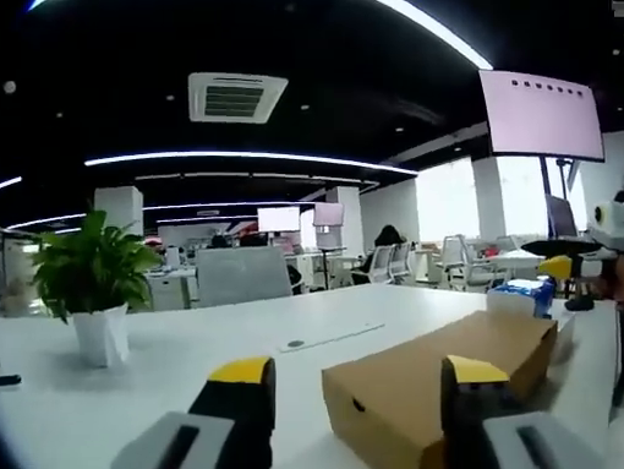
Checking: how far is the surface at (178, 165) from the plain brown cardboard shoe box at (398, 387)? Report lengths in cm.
514.0 cm
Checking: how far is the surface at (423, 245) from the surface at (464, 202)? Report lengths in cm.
129.3 cm
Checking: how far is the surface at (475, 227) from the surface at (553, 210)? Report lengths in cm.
436.0 cm
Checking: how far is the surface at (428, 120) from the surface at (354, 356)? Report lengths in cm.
400.1 cm
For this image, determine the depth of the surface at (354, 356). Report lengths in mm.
466 mm
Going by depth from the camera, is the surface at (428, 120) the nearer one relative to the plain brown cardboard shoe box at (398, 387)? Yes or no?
no
